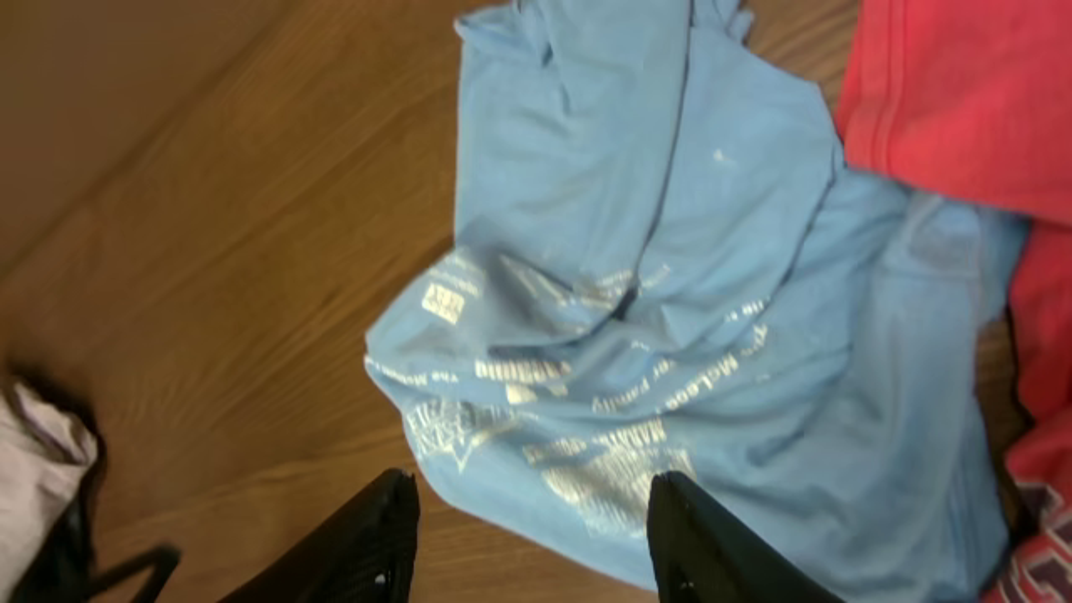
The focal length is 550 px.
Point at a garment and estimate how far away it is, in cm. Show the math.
Position in the image: (697, 310)
Edge pixels: (419, 277), (991, 314)
Apparent span = √((991 − 419)² + (314 − 277)²) = 573 px
Real span ≈ 30.7 cm
Depth = focal length × real span / apparent span = 550 × 30.7 / 573 = 29.5 cm
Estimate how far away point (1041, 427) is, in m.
0.219
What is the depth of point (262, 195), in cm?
48.8
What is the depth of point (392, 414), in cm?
42.1
